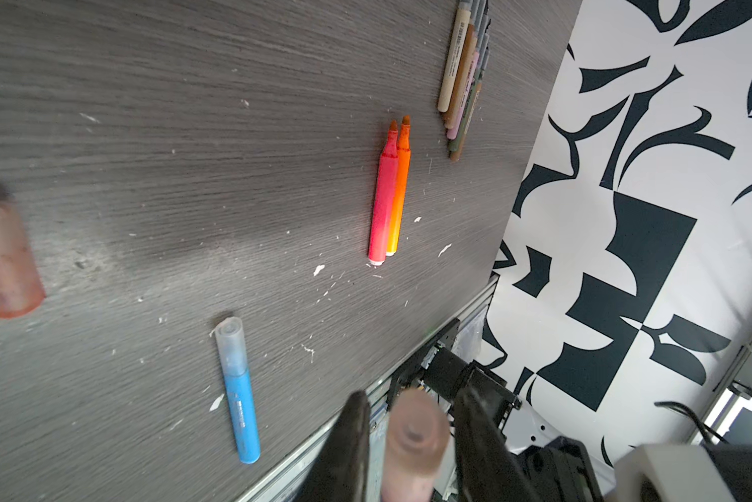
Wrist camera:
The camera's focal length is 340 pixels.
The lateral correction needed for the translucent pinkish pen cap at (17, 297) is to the left.
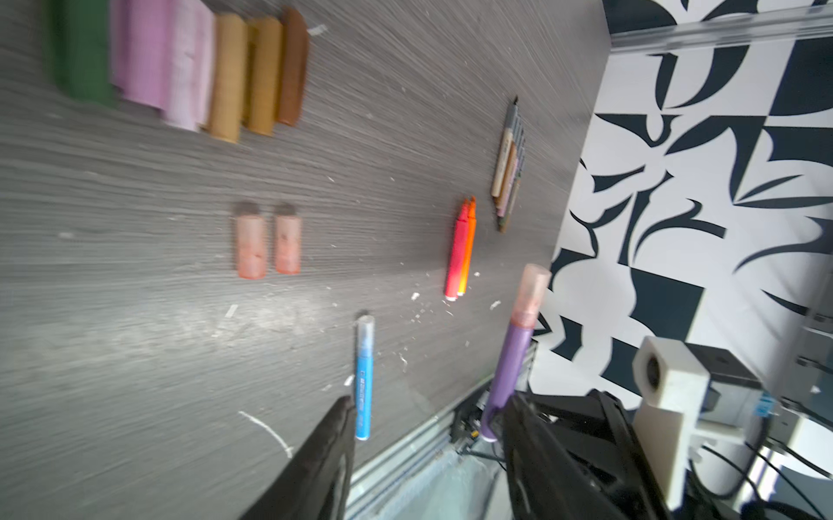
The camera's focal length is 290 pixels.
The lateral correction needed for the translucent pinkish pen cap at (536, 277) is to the right.
